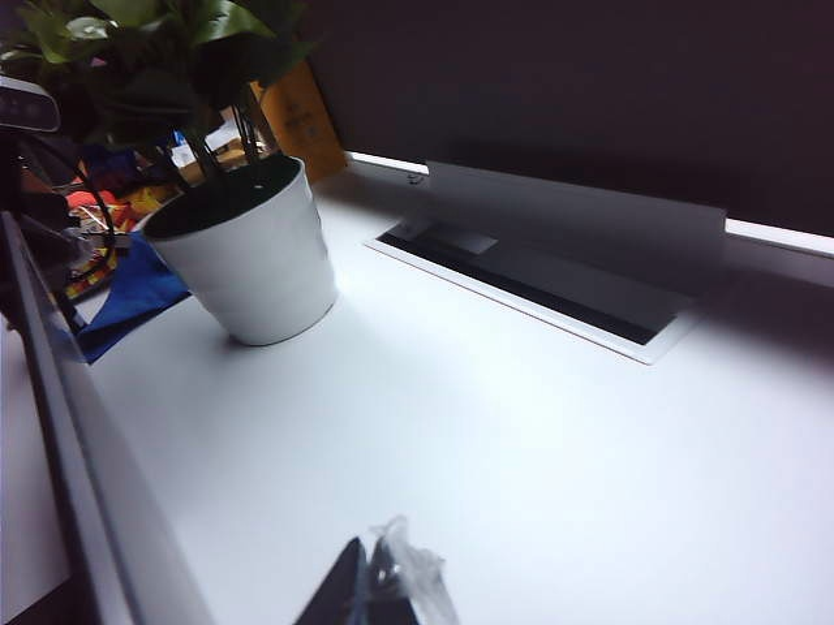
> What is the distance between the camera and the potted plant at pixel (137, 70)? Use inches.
16.0
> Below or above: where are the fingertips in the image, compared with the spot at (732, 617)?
above
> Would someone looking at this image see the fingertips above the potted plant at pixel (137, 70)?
no
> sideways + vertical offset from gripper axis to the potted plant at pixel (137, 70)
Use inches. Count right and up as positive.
-7.7, 0.3
